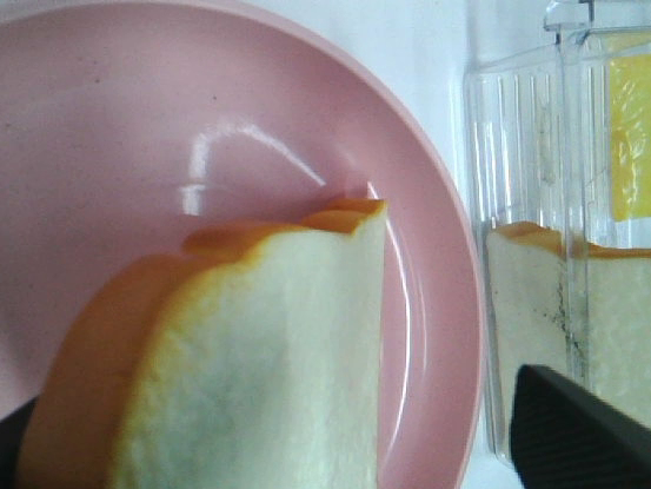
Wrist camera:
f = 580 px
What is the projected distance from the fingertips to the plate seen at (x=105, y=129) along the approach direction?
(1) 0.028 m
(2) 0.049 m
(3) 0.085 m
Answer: 2
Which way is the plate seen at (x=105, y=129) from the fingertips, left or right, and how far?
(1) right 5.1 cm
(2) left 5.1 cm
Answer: 2
